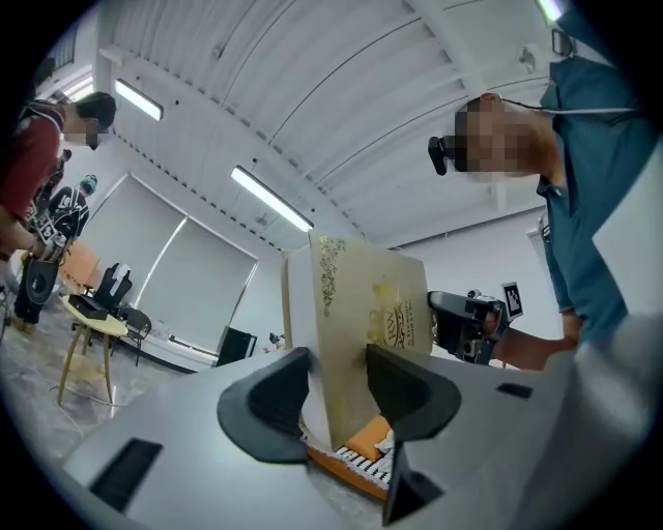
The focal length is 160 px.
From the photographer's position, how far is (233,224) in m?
2.733

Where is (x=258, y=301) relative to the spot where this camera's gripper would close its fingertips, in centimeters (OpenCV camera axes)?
(-153.8, 62.4, 285.7)

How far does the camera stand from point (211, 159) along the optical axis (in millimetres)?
1549

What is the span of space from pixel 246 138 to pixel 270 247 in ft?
7.459

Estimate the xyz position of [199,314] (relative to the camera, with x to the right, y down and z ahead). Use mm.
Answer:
(-2368, 807, 2204)

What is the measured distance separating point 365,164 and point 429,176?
68.2 centimetres

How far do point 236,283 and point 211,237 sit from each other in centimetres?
102.3

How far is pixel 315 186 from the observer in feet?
5.824

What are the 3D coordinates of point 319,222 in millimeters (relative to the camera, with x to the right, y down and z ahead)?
(-216, -712, 2326)

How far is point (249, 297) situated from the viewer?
9.405 ft

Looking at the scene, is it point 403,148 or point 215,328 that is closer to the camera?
point 403,148

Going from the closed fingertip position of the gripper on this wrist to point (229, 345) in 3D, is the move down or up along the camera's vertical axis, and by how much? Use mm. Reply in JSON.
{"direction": "down", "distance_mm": 1119}

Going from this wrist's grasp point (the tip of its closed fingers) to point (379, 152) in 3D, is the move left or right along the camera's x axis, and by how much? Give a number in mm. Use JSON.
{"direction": "right", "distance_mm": 433}

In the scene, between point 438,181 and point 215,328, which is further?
point 215,328

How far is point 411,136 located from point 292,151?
118.9 cm

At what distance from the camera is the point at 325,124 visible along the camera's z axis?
1.133 m

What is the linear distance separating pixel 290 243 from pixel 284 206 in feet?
4.628

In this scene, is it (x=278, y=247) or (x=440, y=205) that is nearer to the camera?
(x=440, y=205)

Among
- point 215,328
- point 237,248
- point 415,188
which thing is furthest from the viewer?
point 237,248

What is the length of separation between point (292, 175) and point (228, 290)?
2.389 meters

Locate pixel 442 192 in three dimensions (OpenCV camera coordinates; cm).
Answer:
(120.7, -85.0, 142.7)

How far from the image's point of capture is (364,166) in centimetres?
143.7

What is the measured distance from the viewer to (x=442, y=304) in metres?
0.212

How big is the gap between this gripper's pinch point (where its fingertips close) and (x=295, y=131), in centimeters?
182.7

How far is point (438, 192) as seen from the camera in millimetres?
1446

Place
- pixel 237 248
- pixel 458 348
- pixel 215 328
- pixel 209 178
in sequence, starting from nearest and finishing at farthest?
pixel 458 348 → pixel 209 178 → pixel 215 328 → pixel 237 248

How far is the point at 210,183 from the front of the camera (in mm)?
1930
